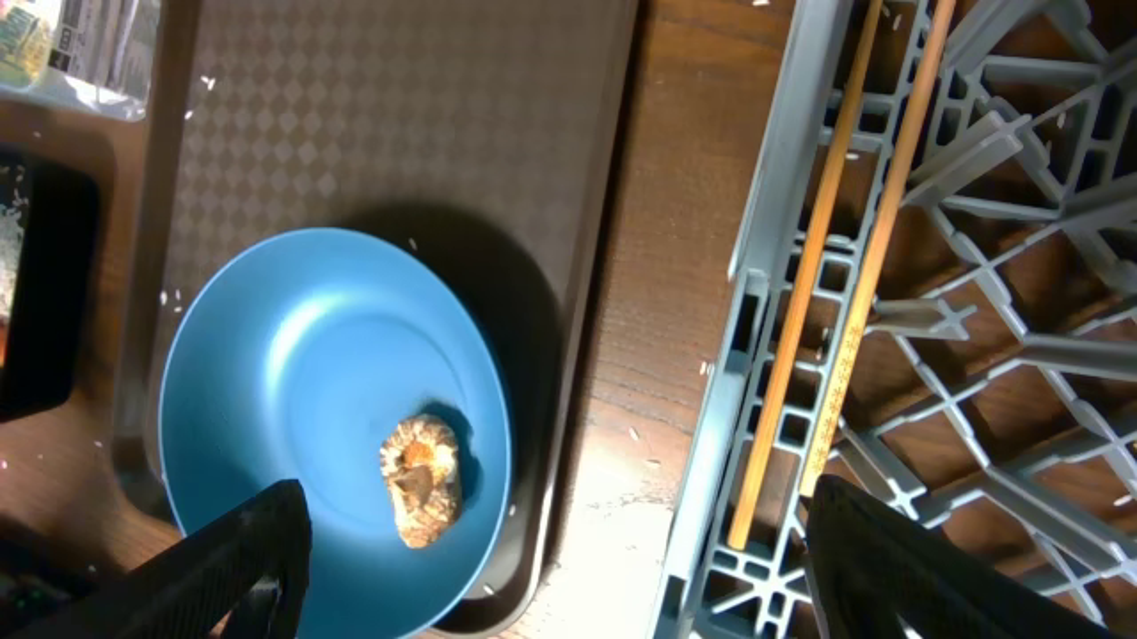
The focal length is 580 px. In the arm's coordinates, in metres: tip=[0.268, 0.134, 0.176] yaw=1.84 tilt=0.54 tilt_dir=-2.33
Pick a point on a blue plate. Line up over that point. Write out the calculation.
Blue plate: pixel (329, 347)
Spot straight below the gripper: (682, 403)
Offset right in the picture: about -0.193 m
Offset up in the picture: about 0.024 m
Picture right, in the arm's axes = (cos(yaw), sin(yaw)) = (cos(1.84), sin(1.84)) = (-0.266, 0.964)
Picture up, in the arm's axes = (-sin(yaw), cos(yaw)) = (-0.964, -0.266)
Move = offset right * picture right + offset up * picture up = -0.193 * (-0.266, 0.964) + 0.024 * (-0.964, -0.266) = (0.028, -0.192) m
New position = tip + move = (0.268, 0.134) + (0.028, -0.192) = (0.296, -0.058) m
Distance to move = sqrt(0.028^2 + (-0.192)^2) = 0.194 m
Lined up to begin with (within 0.02 m)? 0.194 >= 0.02, so no
